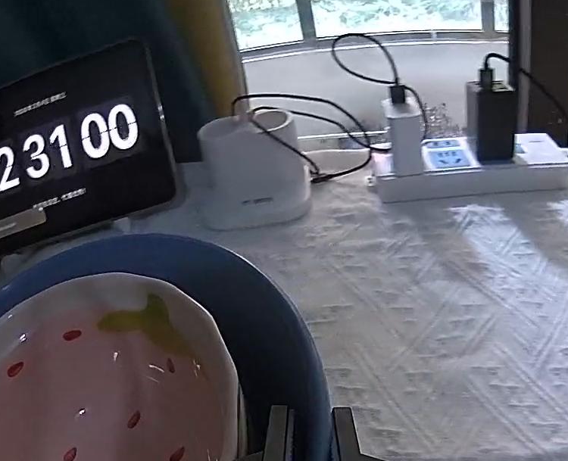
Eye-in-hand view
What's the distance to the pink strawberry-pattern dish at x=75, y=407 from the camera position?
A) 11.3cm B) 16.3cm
B
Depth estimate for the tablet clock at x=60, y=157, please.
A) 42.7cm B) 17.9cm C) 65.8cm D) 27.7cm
A
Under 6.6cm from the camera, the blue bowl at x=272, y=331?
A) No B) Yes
A
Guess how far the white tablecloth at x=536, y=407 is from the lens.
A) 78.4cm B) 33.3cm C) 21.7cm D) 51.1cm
C
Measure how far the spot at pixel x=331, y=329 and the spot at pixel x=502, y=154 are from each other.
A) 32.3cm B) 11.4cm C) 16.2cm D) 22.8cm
D
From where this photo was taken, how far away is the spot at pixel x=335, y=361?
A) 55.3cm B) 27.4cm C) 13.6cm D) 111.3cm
B
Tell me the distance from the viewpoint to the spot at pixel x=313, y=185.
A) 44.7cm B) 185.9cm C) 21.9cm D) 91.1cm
A
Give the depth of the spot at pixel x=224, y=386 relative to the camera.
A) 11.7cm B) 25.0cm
A
